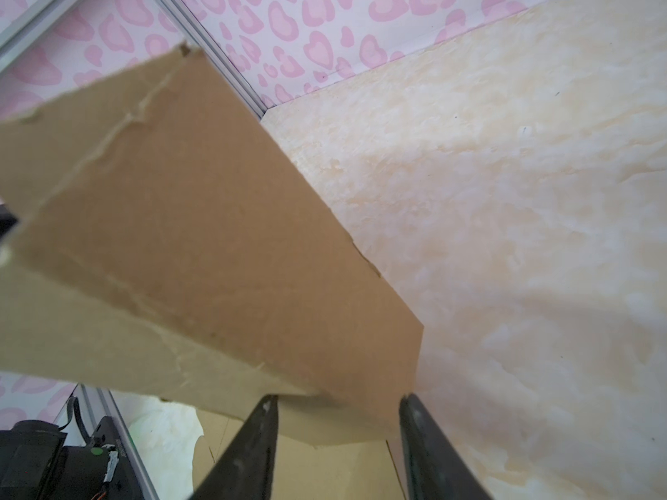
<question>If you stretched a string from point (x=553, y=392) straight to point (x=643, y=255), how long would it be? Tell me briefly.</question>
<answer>I'd say 0.108 m.</answer>
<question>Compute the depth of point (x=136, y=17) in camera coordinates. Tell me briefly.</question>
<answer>0.622 m, roughly.</answer>
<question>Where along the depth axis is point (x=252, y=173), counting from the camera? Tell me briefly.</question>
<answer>Depth: 0.081 m.</answer>
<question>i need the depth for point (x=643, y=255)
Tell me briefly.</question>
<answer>Close to 0.189 m.</answer>
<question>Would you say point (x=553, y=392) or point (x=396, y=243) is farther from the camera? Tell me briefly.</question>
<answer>It would be point (x=396, y=243).</answer>
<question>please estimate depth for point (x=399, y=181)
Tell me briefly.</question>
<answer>I'd estimate 0.356 m.</answer>
